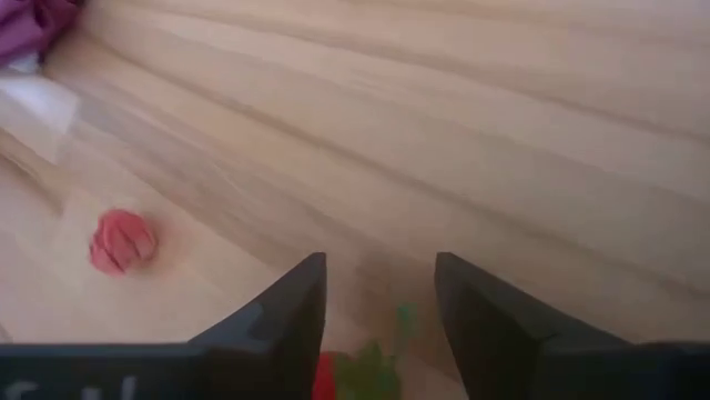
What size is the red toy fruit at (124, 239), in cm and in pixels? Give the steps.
True size ≈ 2.7 cm
Edge pixels: (112, 274), (134, 215)
Size in the image = √((134 − 112)² + (274 − 215)²) = 63 px
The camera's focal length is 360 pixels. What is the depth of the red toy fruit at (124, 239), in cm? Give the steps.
Depth = focal length × true size ÷ size in the image = 360 × 2.7 ÷ 63 = 15.4 cm
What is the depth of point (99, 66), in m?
0.201
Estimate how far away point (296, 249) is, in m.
0.133
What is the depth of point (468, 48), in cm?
11.9
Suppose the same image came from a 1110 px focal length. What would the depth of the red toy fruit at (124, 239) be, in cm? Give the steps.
Depth = focal length × true size ÷ size in the image = 1110 × 2.7 ÷ 63 = 47.6 cm
